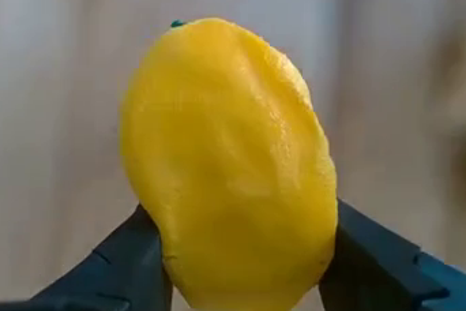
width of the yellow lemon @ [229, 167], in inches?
1.5in.
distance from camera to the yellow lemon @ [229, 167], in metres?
0.083m.
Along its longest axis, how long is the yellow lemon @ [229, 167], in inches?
2.5in.
